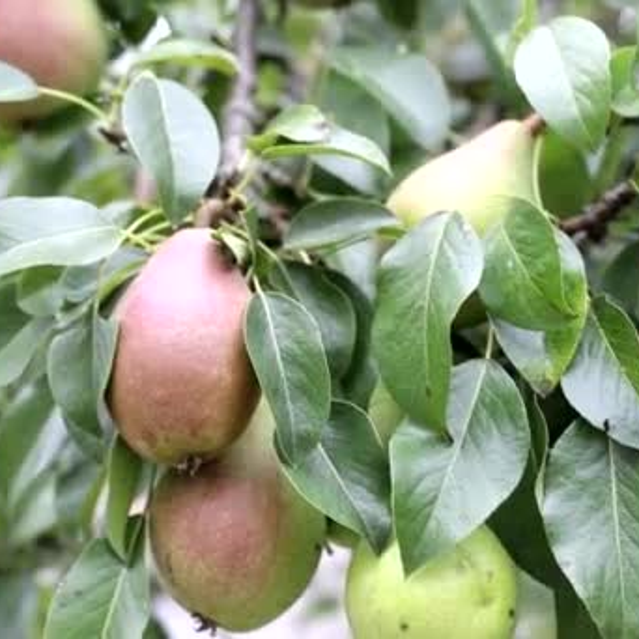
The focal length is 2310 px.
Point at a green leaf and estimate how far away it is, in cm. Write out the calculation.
Location: (423, 311)
Edge pixels: (408, 413), (440, 213)
Size in pixels = sqrt((440 - 408)^2 + (413 - 213)^2) = 203 px
Actual size ≈ 7.1 cm
Depth = focal length * actual size / size in pixels = 2310 * 7.1 / 203 = 80.8 cm
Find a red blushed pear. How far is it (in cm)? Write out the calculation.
Location: (184, 354)
Edge pixels: (174, 462), (195, 228)
Size in pixels = sqrt((195 - 174)^2 + (462 - 228)^2) = 235 px
Actual size ≈ 8.2 cm
Depth = focal length * actual size / size in pixels = 2310 * 8.2 / 235 = 80.6 cm
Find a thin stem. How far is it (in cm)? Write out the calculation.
Location: (75, 101)
Edge pixels: (40, 88), (109, 116)
Size in pixels = sqrt((109 - 40)^2 + (116 - 88)^2) = 74 px
Actual size ≈ 3.0 cm
Depth = focal length * actual size / size in pixels = 2310 * 3.0 / 74 = 93.6 cm
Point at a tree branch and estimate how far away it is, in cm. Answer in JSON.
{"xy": [624, 187], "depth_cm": 92.7}
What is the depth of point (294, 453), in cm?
80.0
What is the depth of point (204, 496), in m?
0.83
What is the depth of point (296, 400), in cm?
80.4
